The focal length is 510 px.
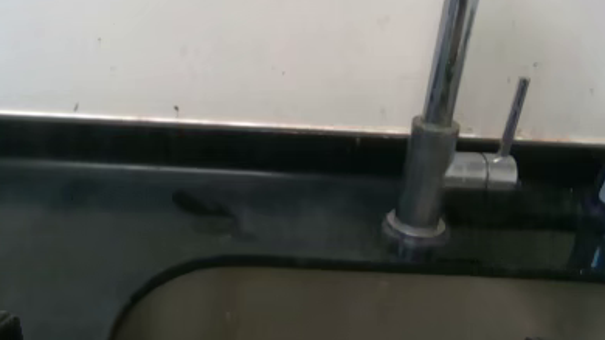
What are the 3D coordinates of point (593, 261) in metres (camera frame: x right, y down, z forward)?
(0.235, 0.075, 0.426)

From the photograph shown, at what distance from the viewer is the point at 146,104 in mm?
500

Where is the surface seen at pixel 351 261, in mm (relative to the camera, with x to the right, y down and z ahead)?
(37, 71, 399)

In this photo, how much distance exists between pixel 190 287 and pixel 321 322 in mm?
113

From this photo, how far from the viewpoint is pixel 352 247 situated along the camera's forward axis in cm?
41.4

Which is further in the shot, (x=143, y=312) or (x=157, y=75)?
(x=157, y=75)

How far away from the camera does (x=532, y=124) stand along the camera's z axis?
53.0 centimetres

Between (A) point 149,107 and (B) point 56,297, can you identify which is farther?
(A) point 149,107

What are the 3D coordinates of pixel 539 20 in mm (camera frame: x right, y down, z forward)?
(219, -139, 487)

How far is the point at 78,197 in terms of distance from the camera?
44.7 cm

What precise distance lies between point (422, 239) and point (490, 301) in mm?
71

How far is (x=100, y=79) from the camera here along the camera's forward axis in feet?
1.60

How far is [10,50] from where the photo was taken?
0.47 meters

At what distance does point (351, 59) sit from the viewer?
48.9 centimetres

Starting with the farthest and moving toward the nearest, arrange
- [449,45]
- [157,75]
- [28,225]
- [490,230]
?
[157,75]
[490,230]
[28,225]
[449,45]

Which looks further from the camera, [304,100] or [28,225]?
[304,100]

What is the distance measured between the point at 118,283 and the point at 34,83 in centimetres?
25.3

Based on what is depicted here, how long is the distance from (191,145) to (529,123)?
0.34 metres

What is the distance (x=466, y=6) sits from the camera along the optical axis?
368mm

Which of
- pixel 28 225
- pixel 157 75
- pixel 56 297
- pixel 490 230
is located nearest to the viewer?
pixel 56 297

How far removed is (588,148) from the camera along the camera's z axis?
0.53 m

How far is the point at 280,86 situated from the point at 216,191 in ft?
0.39

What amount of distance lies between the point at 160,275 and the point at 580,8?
0.44 metres
